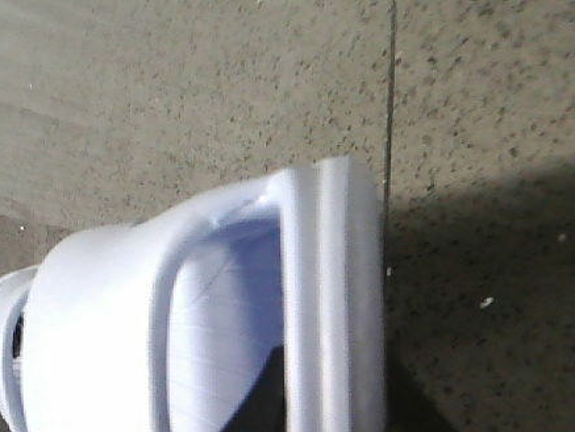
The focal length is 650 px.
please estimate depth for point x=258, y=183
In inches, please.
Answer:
5.5 inches
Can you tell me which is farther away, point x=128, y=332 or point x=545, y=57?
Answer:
point x=545, y=57
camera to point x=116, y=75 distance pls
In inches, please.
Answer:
18.2 inches
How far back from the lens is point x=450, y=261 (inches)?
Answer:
8.4 inches
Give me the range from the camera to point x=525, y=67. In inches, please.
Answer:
8.3 inches
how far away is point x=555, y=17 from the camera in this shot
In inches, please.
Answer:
8.1 inches
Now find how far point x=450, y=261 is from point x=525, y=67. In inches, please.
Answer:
2.7 inches
